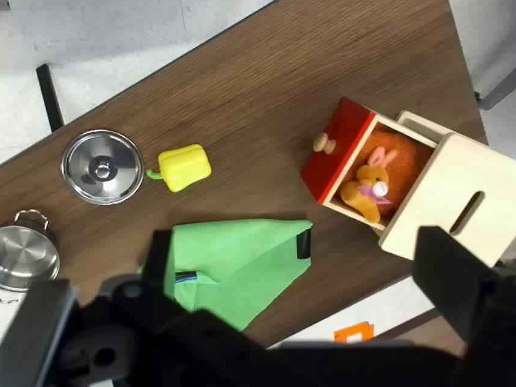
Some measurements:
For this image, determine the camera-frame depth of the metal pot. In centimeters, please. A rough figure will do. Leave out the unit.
59

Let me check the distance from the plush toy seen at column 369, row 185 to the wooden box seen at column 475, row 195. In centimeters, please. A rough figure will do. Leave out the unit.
12

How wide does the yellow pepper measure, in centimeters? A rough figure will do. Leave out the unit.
5

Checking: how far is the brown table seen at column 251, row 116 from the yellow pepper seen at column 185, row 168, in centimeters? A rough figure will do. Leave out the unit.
10

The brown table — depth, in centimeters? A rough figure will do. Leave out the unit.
55

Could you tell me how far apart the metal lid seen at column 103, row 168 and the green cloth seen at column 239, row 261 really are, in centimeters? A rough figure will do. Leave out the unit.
22

